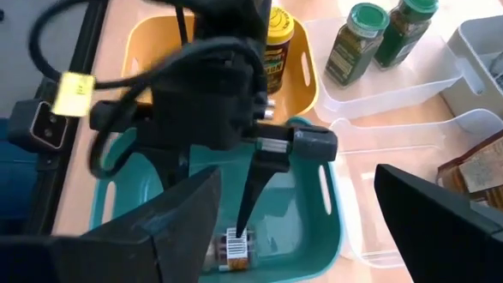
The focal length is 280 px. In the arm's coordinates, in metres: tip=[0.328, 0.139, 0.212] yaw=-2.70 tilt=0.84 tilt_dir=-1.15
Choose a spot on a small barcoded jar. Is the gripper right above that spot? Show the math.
Small barcoded jar: at (230, 250)
Going straight down, the gripper lands at: (278, 238)
Gap right in the picture ≈ -0.050 m
Gap up in the picture ≈ -0.014 m
Picture right, in the arm's axes = (cos(yaw), sin(yaw)) = (cos(-2.70), sin(-2.70)) = (-0.904, -0.427)
Picture up, in the arm's axes = (-sin(yaw), cos(yaw)) = (0.427, -0.904)
Move = gap right × picture right + gap up × picture up = -0.050 × (-0.904, -0.427) + (-0.014) × (0.427, -0.904) = (0.039, 0.034) m
Target = tip + move = (0.328, 0.139) + (0.039, 0.034) = (0.367, 0.173) m
Distance to move = √(0.039² + 0.034²) = 0.052 m
Lined up (within 0.02 m)? 0.052 ≥ 0.02, so no
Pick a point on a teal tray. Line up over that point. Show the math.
Teal tray: at (317, 232)
Going straight down, the gripper lands at: (278, 238)
Gap right in the picture ≈ 0.041 m
Gap up in the picture ≈ 0.004 m
Picture right, in the arm's axes = (cos(yaw), sin(yaw)) = (cos(-2.70), sin(-2.70)) = (-0.904, -0.427)
Picture up, in the arm's axes = (-sin(yaw), cos(yaw)) = (0.427, -0.904)
Move = gap right × picture right + gap up × picture up = 0.041 × (-0.904, -0.427) + 0.004 × (0.427, -0.904) = (-0.035, -0.021) m
Target = tip + move = (0.328, 0.139) + (-0.035, -0.021) = (0.293, 0.118) m
Distance to move = √((-0.035)² + (-0.021)²) = 0.041 m
Lined up before moving (within 0.02 m)? 0.041 ≥ 0.02, so no
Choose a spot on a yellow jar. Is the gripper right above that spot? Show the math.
Yellow jar: at (276, 46)
Going straight down, the gripper lands at: (278, 238)
Gap right in the picture ≈ -0.005 m
Gap up in the picture ≈ 0.185 m
Picture right, in the arm's axes = (cos(yaw), sin(yaw)) = (cos(-2.70), sin(-2.70)) = (-0.904, -0.427)
Picture up, in the arm's axes = (-sin(yaw), cos(yaw)) = (0.427, -0.904)
Move = gap right × picture right + gap up × picture up = -0.005 × (-0.904, -0.427) + 0.185 × (0.427, -0.904) = (0.084, -0.165) m
Target = tip + move = (0.328, 0.139) + (0.084, -0.165) = (0.412, -0.026) m
Distance to move = √(0.084² + (-0.165)²) = 0.185 m
Lined up (within 0.02 m)? 0.185 ≥ 0.02, so no
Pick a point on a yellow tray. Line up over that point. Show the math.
Yellow tray: at (150, 38)
Going straight down, the gripper lands at: (278, 238)
Gap right in the picture ≈ -0.157 m
Gap up in the picture ≈ 0.222 m
Picture right, in the arm's axes = (cos(yaw), sin(yaw)) = (cos(-2.70), sin(-2.70)) = (-0.904, -0.427)
Picture up, in the arm's axes = (-sin(yaw), cos(yaw)) = (0.427, -0.904)
Move = gap right × picture right + gap up × picture up = -0.157 × (-0.904, -0.427) + 0.222 × (0.427, -0.904) = (0.237, -0.134) m
Target = tip + move = (0.328, 0.139) + (0.237, -0.134) = (0.565, 0.005) m
Distance to move = √(0.237² + (-0.134)²) = 0.272 m
Lined up before moving (within 0.02 m)? 0.272 ≥ 0.02, so no
